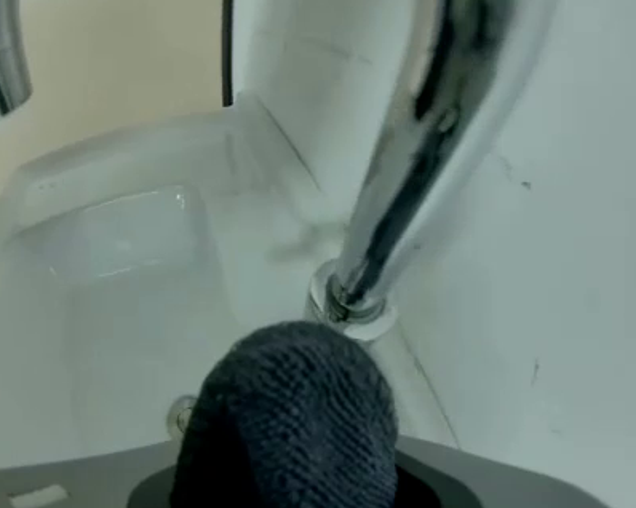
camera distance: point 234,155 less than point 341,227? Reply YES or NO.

NO

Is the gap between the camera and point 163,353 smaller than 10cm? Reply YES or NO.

NO

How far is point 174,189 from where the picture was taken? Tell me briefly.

Depth: 34cm.

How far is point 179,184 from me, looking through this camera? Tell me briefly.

Estimated at 34cm.

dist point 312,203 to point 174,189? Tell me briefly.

About 21cm, straight-line.

